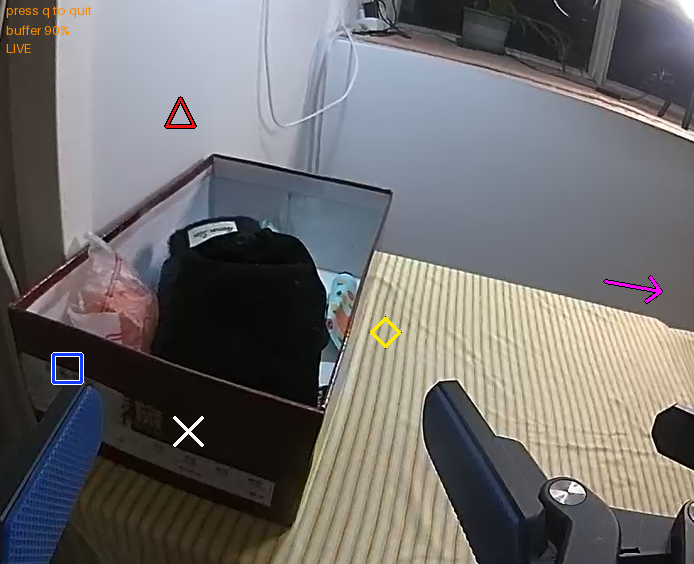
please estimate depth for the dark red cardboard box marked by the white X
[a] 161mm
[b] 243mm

[b]

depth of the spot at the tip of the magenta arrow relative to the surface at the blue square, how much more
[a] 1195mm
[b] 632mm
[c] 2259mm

[b]

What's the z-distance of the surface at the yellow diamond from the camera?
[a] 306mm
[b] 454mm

[b]

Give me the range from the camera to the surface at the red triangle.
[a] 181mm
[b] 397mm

[b]

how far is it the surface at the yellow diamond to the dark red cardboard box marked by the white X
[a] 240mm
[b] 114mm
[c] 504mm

[a]

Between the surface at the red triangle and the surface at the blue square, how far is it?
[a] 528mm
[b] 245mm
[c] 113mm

[b]

